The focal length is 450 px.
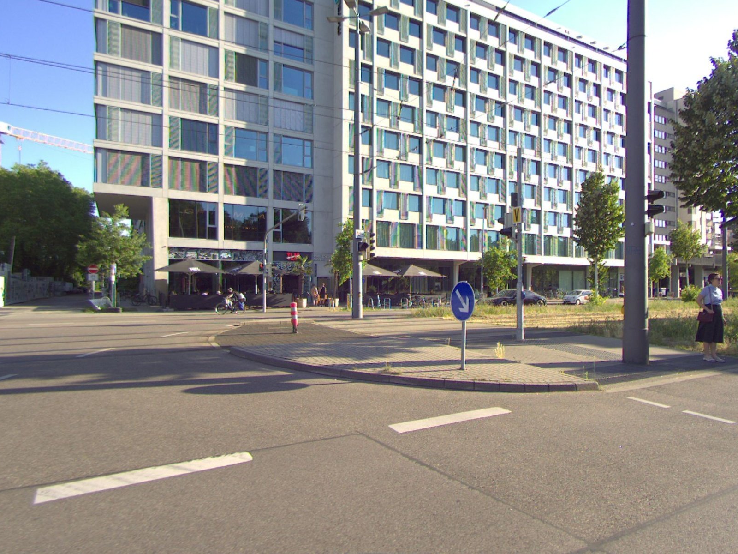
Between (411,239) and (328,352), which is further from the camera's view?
(411,239)

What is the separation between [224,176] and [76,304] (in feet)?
47.4

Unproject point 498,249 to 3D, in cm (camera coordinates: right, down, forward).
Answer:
(1175, -236, 4100)

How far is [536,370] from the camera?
6.79 metres

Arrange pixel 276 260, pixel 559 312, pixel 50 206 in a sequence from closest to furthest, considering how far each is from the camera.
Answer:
pixel 559 312 < pixel 276 260 < pixel 50 206

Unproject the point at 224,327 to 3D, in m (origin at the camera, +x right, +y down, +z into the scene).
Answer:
(-4.21, 1.43, 13.33)

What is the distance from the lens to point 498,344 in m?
9.75

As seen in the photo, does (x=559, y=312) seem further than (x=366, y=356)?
Yes

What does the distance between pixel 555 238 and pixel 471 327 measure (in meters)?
46.9

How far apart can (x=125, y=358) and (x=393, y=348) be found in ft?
15.5

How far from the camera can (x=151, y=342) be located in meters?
10.1

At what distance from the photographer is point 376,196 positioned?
4311 cm

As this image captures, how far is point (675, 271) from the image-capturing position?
68.7 meters

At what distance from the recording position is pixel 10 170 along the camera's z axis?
248 ft

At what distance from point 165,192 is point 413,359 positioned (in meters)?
34.1

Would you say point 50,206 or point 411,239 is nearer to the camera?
point 411,239

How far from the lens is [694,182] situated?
38.4 ft

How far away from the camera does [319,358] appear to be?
745 cm

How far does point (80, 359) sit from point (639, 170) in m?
10.6

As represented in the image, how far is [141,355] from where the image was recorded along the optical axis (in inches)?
329

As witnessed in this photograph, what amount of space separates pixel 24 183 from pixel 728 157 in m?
92.0

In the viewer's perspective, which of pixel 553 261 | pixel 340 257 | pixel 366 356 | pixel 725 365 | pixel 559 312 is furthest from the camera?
pixel 553 261

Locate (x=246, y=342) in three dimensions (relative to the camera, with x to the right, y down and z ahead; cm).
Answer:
(-244, 125, 904)
